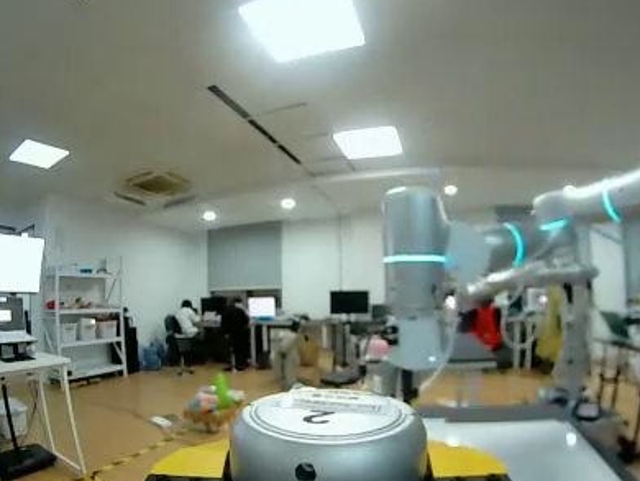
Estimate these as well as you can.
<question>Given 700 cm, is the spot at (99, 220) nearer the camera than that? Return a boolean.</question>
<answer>true</answer>
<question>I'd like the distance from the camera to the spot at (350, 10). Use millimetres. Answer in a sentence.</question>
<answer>The depth of the spot at (350, 10) is 1630 mm.</answer>
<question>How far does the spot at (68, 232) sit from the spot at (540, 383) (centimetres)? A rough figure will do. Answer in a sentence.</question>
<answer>From the spot at (540, 383) to the spot at (68, 232) it is 640 cm.</answer>
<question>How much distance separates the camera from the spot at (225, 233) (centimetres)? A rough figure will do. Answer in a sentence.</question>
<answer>The spot at (225, 233) sits 614 cm from the camera.</answer>
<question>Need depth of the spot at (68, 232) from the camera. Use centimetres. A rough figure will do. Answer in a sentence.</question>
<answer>From where the picture was taken, the spot at (68, 232) is about 397 cm away.</answer>
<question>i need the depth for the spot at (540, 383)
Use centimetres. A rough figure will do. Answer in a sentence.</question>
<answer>The spot at (540, 383) lies at roughly 317 cm from the camera.</answer>
